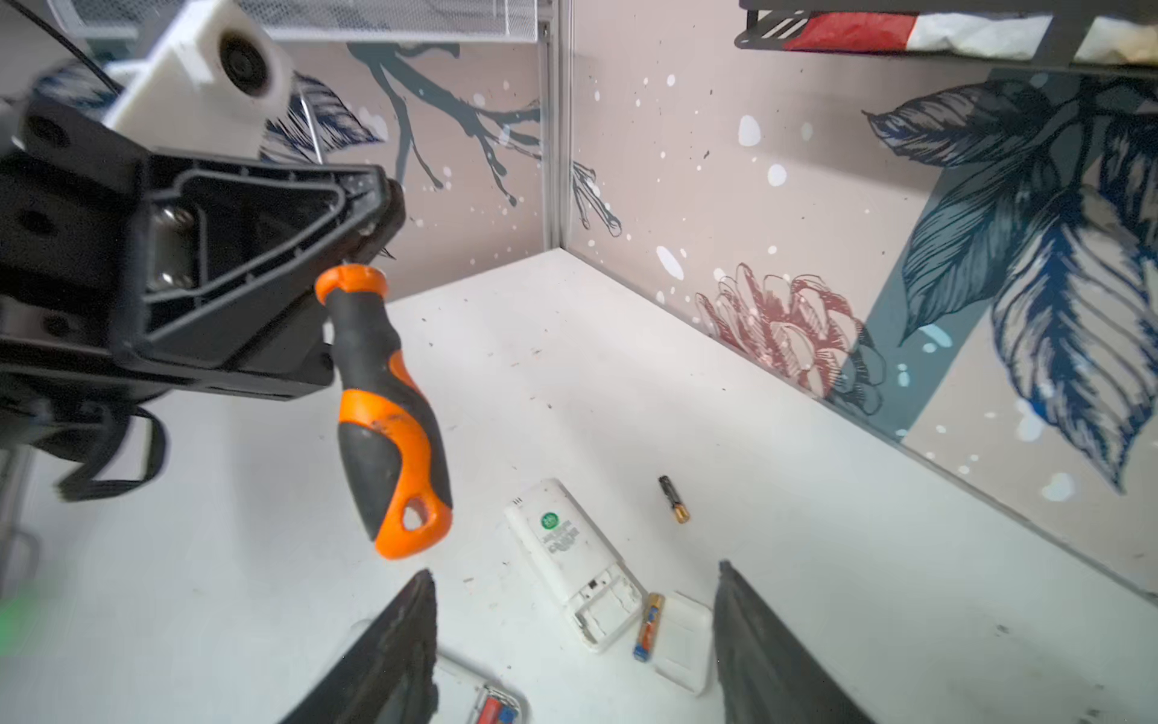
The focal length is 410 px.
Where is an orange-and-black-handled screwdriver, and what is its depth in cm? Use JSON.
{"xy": [388, 426], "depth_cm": 10.6}
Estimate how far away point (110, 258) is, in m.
0.12
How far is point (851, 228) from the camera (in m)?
0.45
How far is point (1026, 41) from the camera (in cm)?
21.3
